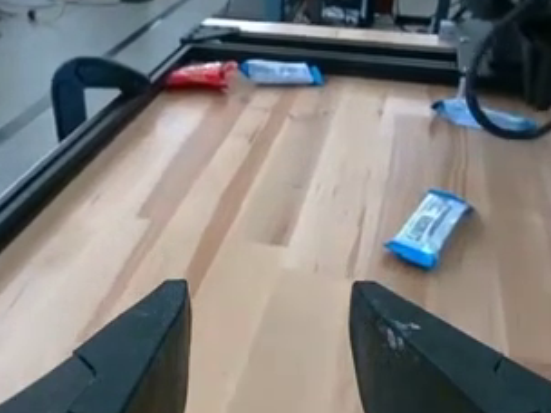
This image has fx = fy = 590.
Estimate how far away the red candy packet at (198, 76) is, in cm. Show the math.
Physical size ≈ 6.5 cm
Edges: (171, 76), (231, 76)
Size in pixels = 231 - 171 = 60 px
Depth = focal length * physical size / size in pixels = 590 * 6.5 / 60 = 63.9 cm
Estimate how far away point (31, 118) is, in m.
2.700
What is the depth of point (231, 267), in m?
0.381
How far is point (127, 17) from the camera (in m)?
4.043
